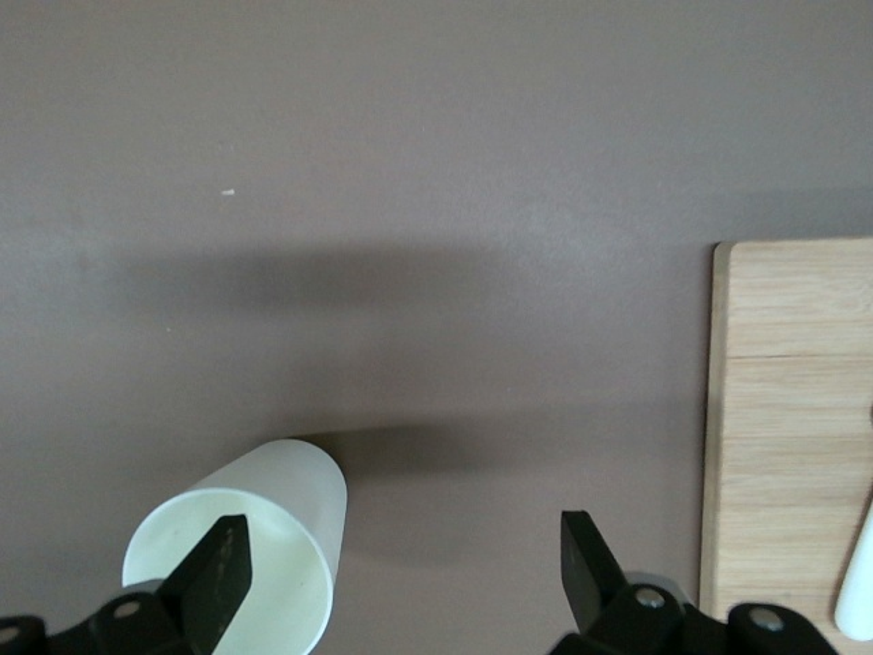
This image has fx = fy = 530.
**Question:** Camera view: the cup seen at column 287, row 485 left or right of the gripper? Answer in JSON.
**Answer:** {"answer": "left"}

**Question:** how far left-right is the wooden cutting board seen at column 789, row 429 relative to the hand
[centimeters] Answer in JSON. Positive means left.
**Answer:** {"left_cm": -17.1}

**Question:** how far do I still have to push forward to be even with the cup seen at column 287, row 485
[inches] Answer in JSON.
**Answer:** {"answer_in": 1.6}

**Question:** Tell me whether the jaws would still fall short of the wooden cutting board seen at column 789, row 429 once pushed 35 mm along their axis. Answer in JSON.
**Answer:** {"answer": true}

